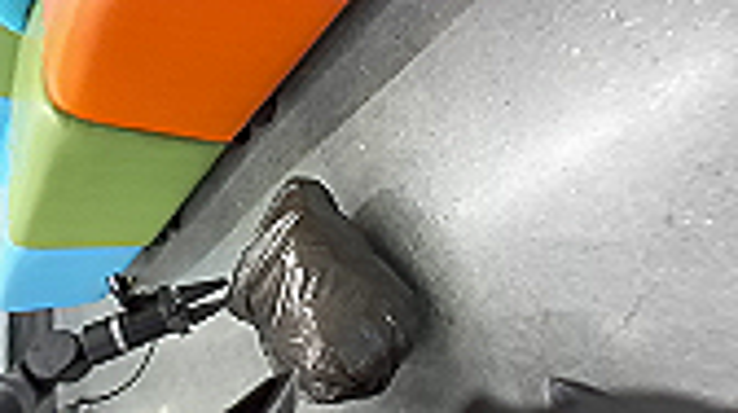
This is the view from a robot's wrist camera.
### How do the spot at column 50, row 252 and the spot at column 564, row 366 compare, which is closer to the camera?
spot at column 564, row 366

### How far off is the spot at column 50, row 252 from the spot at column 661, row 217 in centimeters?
142.9

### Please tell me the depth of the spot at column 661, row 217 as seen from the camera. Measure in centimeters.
44.8

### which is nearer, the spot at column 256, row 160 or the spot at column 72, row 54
spot at column 72, row 54

